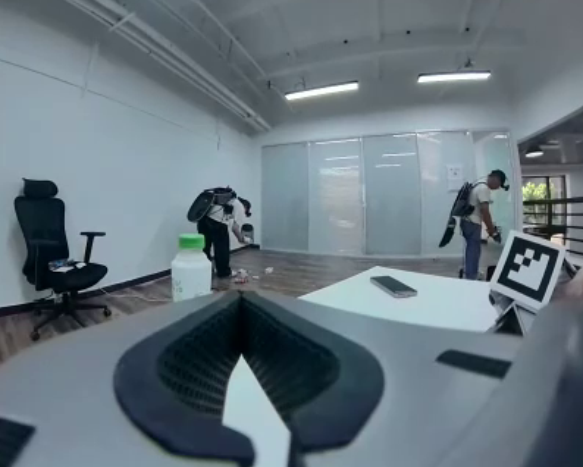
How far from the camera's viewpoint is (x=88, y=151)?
145.4 cm

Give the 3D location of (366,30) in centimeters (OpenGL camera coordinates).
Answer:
(138.7, 307.8, -263.2)

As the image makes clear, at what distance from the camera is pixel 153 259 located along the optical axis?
8.150 feet

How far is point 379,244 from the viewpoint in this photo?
4454 millimetres

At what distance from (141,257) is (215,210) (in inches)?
42.85

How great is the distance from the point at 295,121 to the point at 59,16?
4.523 m

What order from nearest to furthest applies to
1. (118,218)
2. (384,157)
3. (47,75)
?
(47,75)
(118,218)
(384,157)

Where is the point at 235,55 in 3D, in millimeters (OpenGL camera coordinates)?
(-837, 3061, -2958)

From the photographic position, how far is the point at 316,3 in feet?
6.898

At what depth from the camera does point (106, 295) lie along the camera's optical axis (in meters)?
1.829

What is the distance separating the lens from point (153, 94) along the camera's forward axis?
6.753 feet

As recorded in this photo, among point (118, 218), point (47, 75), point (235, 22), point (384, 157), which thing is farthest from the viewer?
point (384, 157)

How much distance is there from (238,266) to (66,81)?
11.053 ft

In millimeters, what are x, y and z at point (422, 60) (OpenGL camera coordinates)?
(2666, 3027, -3263)

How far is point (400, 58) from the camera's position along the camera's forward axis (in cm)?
322.9

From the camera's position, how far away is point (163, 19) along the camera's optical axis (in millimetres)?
1701

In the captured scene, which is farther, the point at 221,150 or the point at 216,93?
the point at 221,150

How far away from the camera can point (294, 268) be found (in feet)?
12.313

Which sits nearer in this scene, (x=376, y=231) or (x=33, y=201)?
(x=33, y=201)

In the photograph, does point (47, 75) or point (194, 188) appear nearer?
point (47, 75)

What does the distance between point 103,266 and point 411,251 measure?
480.4 centimetres

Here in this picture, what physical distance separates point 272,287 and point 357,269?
160.0 centimetres

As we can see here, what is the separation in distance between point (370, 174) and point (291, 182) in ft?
5.417
